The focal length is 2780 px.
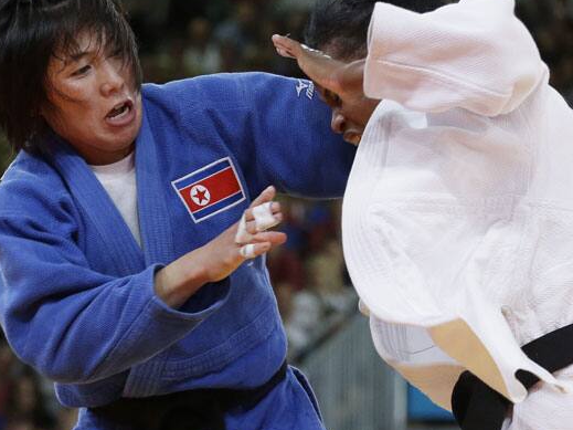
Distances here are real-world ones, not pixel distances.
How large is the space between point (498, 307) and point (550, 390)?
19 cm

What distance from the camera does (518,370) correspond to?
182 inches

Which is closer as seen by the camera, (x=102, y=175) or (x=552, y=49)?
(x=102, y=175)

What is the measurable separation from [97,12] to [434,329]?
4.62ft

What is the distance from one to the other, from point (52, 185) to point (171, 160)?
31 centimetres

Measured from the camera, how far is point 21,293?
5.11 metres

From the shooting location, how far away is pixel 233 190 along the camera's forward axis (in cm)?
573

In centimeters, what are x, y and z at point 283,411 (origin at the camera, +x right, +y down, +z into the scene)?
(-1, 41, 575)

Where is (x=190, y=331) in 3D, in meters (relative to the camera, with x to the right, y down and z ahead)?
(-0.18, 0.21, 5.14)

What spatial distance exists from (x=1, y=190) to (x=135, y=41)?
1.62ft

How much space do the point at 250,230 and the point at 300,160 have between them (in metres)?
1.00

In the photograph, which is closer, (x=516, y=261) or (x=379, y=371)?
(x=516, y=261)

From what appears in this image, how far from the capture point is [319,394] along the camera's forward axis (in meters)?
16.0

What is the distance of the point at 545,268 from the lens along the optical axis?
4.65 meters

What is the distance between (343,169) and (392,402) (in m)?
11.2

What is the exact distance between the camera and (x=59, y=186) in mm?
5485

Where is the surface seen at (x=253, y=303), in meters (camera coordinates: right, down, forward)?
(-0.07, 0.18, 5.64)

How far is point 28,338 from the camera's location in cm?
512

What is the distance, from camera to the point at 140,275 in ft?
16.5

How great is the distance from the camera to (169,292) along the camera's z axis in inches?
195

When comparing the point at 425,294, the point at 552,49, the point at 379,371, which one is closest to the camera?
the point at 425,294

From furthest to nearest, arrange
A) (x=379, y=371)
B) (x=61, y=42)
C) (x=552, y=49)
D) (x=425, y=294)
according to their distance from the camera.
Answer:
(x=552, y=49) > (x=379, y=371) > (x=61, y=42) > (x=425, y=294)

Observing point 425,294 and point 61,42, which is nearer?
point 425,294
